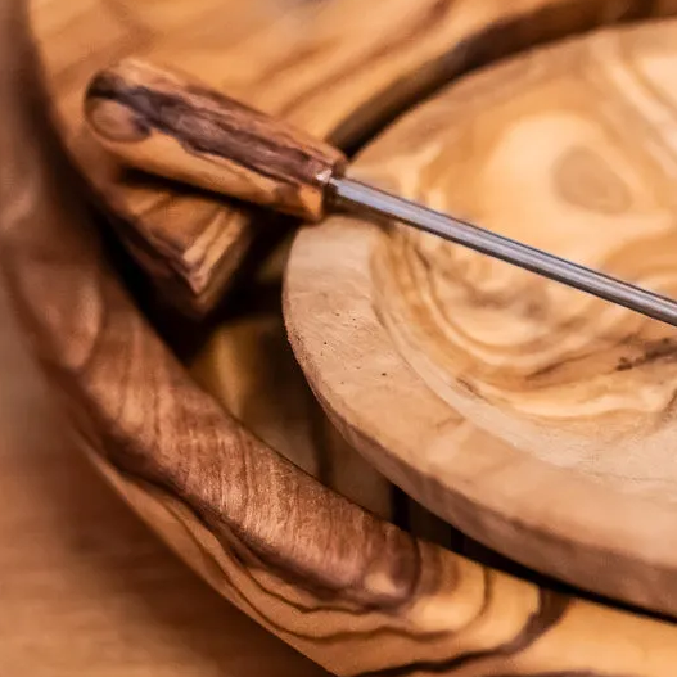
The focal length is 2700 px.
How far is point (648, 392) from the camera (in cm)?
53.2
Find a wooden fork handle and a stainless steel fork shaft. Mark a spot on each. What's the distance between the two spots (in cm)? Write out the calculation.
Wooden fork handle: at (210, 139), depth ≈ 55.1 cm
Stainless steel fork shaft: at (594, 281), depth ≈ 53.4 cm
Difference across the image ≈ 8.4 cm
Depth difference = 55.1 - 53.4 = 1.7 cm
Distance = sqrt(difference across the image^2 + depth difference^2) = sqrt(8.4^2 + 1.7^2) = 8.6 cm
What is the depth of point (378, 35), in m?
0.605
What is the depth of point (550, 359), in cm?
54.3
